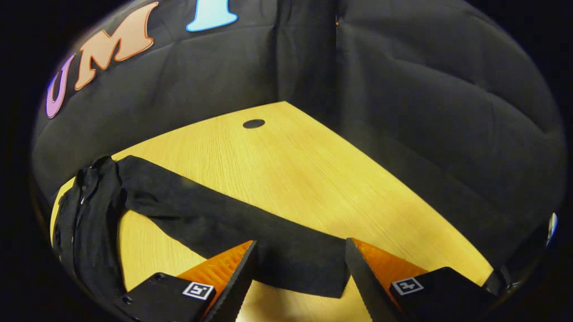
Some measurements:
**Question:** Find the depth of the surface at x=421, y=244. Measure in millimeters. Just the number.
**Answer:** 132

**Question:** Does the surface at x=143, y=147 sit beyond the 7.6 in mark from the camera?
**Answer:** yes

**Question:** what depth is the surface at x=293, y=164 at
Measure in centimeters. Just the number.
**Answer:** 26.1

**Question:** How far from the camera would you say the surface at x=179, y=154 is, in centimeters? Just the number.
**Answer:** 31.9

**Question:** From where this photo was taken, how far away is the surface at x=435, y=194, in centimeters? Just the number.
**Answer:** 49.3

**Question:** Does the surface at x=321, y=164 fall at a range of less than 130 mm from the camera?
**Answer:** no

